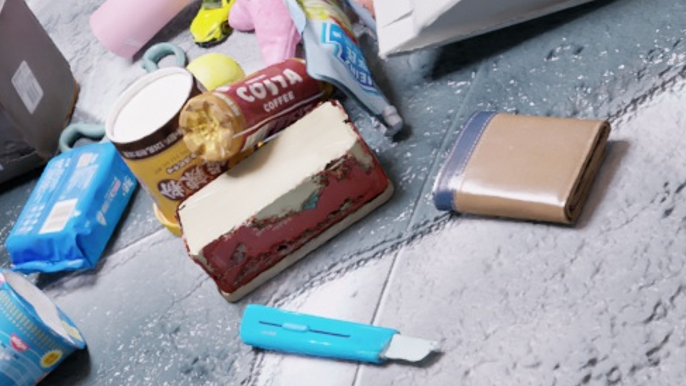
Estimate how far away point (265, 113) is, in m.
1.086
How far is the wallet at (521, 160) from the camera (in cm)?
94.9
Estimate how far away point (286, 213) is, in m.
1.012
